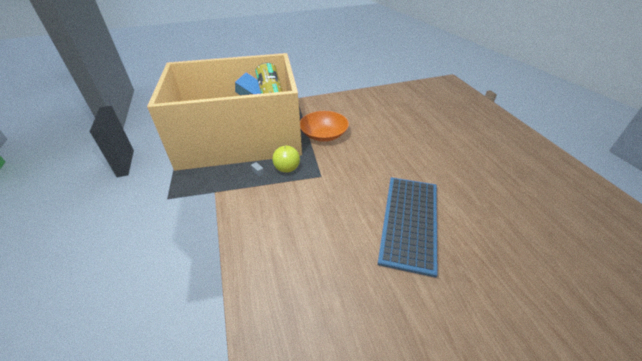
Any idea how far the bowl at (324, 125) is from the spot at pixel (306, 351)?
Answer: Approximately 76.4 cm.
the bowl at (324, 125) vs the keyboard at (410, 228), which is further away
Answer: The bowl.
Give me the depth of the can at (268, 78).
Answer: Approximately 95.7 cm.
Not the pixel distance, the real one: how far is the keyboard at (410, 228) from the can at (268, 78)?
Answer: Approximately 59.2 cm.
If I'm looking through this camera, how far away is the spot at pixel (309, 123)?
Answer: Approximately 114.2 cm.
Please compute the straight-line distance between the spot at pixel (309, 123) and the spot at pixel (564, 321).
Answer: Approximately 87.5 cm.
